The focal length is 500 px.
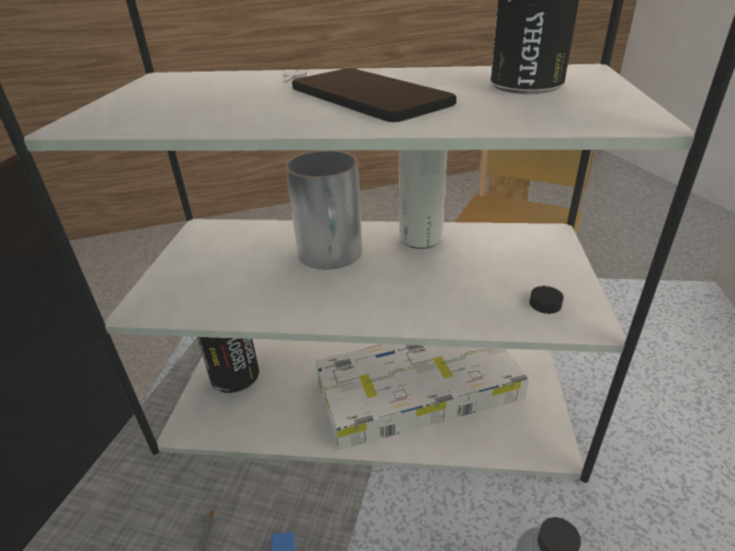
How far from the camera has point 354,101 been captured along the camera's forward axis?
0.418 meters

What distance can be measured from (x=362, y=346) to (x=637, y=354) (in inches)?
15.57

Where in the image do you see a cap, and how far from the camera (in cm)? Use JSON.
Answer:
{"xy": [546, 299], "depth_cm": 48.9}

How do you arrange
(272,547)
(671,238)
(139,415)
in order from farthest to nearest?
1. (139,415)
2. (272,547)
3. (671,238)

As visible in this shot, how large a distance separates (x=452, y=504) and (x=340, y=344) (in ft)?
0.929

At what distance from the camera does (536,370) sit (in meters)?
0.688

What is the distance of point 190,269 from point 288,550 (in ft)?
1.041

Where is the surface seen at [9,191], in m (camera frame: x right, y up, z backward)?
(-0.607, 0.143, -0.850)

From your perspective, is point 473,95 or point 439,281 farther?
point 439,281

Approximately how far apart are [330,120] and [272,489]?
1.338 ft

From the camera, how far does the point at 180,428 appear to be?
0.630 m

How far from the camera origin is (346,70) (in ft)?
1.684

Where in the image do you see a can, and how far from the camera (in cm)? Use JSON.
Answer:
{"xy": [422, 196], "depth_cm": 55.6}

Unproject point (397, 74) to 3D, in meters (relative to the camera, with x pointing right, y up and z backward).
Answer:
(0.031, 0.210, -0.523)

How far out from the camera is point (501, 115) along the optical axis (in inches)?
15.63

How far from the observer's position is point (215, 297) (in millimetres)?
533

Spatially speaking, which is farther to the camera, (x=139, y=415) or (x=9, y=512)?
(x=9, y=512)

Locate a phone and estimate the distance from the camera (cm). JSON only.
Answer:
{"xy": [375, 94], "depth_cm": 43.3}

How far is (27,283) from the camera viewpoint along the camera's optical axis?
2.930 feet

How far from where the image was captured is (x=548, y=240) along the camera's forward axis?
60.4cm

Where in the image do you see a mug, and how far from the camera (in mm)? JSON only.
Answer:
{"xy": [314, 206], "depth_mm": 525}
